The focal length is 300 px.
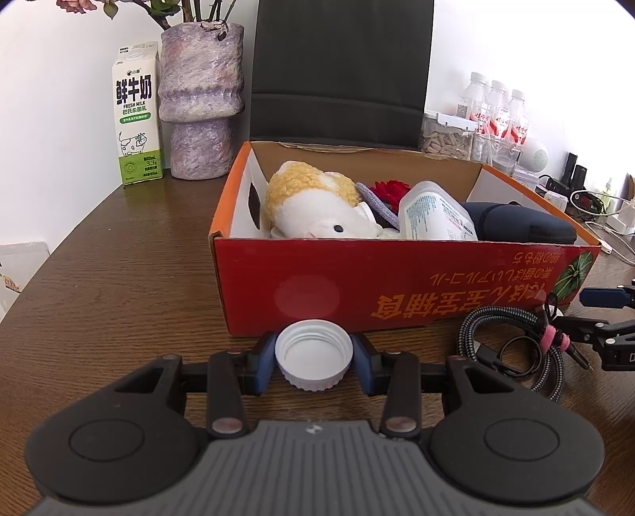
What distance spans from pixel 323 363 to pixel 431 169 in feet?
1.043

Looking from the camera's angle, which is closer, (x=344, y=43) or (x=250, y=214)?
(x=250, y=214)

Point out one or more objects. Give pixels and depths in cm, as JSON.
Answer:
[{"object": "purple vase", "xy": [201, 103], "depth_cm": 33.5}, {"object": "plush toy", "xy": [318, 206], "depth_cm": 20.8}, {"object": "white bottle cap", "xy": [314, 354], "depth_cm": 14.4}, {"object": "milk carton", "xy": [137, 127], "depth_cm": 35.7}, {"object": "red cardboard box", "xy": [397, 292], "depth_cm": 16.4}, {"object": "black bag", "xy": [341, 72], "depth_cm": 34.9}]

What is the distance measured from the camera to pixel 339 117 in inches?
15.22

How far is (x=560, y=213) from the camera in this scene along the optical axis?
9.16 inches

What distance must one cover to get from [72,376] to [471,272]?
25.9 centimetres

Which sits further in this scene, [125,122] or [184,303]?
[125,122]

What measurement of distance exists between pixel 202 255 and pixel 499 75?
0.663 metres

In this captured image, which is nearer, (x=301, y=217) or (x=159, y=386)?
(x=159, y=386)

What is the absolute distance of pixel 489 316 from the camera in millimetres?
178

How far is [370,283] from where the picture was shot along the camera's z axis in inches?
6.18

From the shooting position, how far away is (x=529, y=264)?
16.8cm

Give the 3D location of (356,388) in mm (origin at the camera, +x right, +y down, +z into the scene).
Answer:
(22, 66, 150)

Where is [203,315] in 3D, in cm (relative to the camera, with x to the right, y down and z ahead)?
(-7.6, 3.3, 18.9)

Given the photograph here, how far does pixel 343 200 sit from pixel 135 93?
36.7cm

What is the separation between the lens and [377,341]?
17.9 cm

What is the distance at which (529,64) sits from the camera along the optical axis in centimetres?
42.0

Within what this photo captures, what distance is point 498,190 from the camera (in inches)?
13.01
